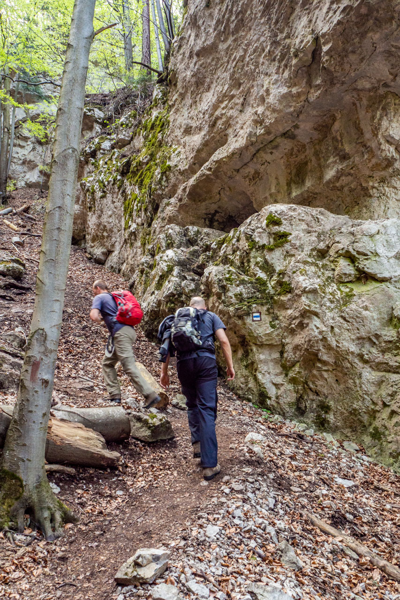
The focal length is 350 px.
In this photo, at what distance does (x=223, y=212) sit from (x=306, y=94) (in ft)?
14.4

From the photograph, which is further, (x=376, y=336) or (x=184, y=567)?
(x=376, y=336)

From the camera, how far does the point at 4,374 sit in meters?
4.62

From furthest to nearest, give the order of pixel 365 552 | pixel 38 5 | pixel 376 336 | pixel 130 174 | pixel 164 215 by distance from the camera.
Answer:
pixel 38 5
pixel 130 174
pixel 164 215
pixel 376 336
pixel 365 552

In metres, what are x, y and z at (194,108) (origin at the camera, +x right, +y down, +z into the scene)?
(-0.16, -5.87, 10.62)

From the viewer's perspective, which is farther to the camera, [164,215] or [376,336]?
[164,215]

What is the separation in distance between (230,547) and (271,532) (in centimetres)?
47

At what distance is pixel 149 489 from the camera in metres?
3.65

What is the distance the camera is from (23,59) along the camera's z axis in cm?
1625

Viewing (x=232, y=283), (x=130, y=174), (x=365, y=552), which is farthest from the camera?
(x=130, y=174)

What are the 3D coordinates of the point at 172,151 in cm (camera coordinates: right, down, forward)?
(-91, -486, 1134)

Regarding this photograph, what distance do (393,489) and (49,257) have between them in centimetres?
476

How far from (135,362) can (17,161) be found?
2460cm

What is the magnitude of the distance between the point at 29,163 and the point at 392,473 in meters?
27.3

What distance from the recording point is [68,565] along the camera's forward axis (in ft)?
8.39

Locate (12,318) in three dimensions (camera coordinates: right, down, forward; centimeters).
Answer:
(-400, 41, 741)

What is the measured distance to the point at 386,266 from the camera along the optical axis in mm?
5613

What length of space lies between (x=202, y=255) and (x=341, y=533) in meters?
6.68

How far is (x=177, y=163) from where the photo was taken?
10.9 metres

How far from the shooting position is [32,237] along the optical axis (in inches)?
574

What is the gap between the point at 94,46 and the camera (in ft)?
76.1

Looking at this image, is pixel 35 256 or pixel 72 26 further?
pixel 35 256

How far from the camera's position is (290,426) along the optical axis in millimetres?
5707
